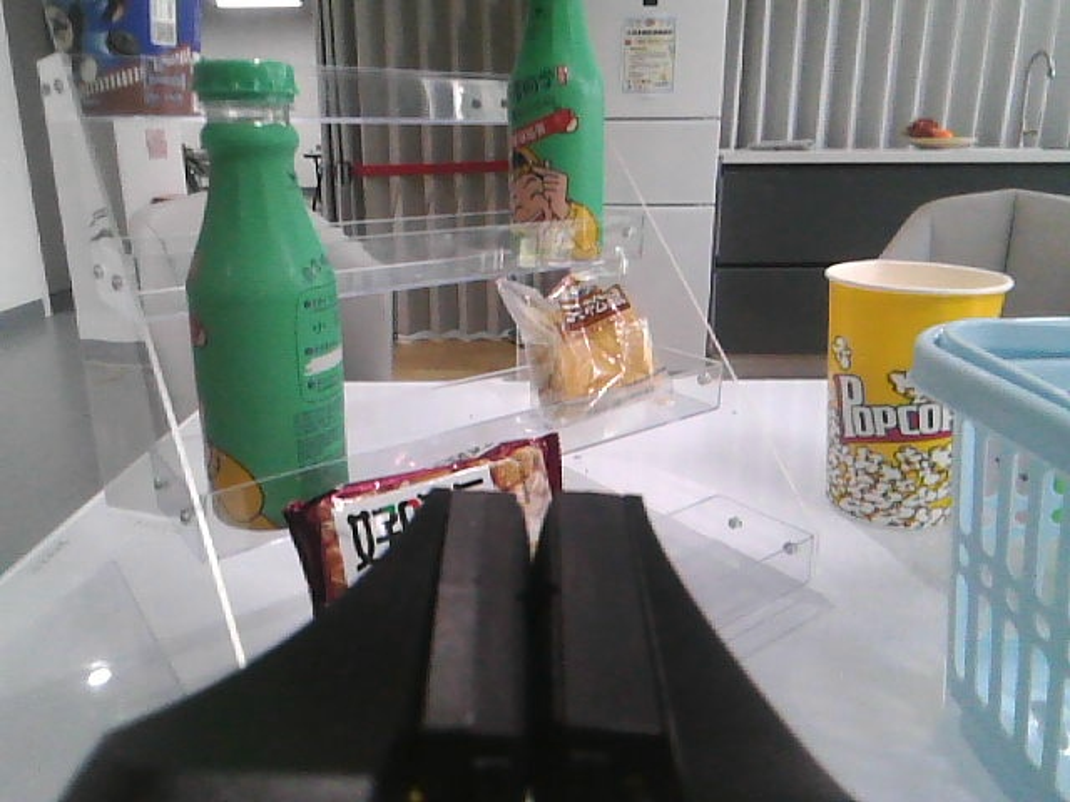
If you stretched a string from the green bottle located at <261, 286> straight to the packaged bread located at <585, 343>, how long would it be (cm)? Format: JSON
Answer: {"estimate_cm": 21.4}
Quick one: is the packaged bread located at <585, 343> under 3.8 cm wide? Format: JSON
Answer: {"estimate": false}
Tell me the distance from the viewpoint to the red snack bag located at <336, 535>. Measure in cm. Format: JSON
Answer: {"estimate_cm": 34.9}
